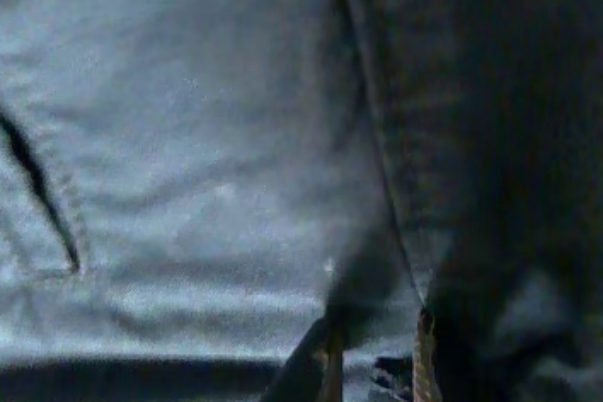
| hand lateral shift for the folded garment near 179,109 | left by 3.6 centimetres |
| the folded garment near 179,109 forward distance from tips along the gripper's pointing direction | 2.3 centimetres |
